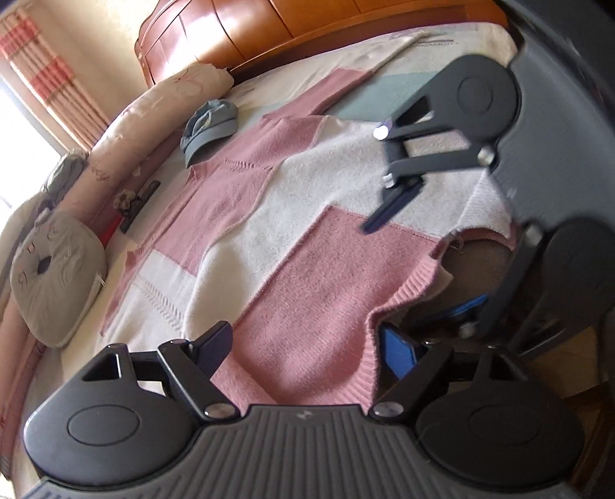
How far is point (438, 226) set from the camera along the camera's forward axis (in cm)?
19.5

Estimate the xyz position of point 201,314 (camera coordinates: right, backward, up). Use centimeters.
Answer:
(-9.3, -24.1, -4.9)

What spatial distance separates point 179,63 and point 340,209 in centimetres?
135.7

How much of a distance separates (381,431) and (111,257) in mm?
700

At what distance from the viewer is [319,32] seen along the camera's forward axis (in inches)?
24.73

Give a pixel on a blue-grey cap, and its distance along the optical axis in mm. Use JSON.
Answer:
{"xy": [210, 127], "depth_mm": 585}

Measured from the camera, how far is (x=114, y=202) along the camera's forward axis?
60.2cm

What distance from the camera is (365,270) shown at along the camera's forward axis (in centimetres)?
20.7

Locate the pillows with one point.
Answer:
[58,276]

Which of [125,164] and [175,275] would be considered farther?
[125,164]

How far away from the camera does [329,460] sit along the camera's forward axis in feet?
0.14

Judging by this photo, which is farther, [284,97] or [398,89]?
[284,97]

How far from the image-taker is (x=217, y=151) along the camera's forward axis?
544mm

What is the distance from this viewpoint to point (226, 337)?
0.13 metres

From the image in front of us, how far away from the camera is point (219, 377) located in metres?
0.18

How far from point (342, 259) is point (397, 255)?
4.4cm

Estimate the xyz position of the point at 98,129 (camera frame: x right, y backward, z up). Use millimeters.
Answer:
(-1649, -1670, 1037)

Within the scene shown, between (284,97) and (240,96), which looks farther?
(240,96)

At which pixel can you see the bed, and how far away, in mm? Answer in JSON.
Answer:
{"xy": [442, 58], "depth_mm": 338}

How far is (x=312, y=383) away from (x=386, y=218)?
0.12 meters
